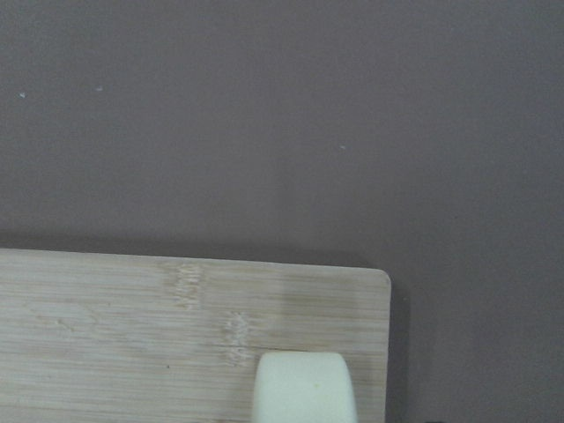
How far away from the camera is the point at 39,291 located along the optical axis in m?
0.170

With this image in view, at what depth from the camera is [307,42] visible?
187mm

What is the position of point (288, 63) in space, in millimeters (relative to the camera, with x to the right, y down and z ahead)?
(3, -69, 187)

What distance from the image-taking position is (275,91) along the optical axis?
18.7 centimetres

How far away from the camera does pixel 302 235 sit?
0.611 ft

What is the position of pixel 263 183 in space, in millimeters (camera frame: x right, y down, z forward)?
(-9, -13, 187)

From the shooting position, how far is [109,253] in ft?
0.610

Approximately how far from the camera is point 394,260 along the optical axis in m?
0.186

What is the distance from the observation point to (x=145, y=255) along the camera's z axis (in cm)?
18.6

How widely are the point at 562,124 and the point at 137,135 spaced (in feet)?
0.638

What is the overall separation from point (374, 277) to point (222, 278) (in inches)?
2.48

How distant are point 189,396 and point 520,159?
0.586 feet

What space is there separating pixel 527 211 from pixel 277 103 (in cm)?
12.4

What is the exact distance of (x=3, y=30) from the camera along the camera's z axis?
188 mm

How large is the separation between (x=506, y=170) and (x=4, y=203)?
0.754 ft

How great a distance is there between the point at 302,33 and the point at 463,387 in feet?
0.580

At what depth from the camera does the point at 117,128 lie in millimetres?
188

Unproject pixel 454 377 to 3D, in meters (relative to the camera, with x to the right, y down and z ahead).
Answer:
(0.078, 0.075, 0.185)
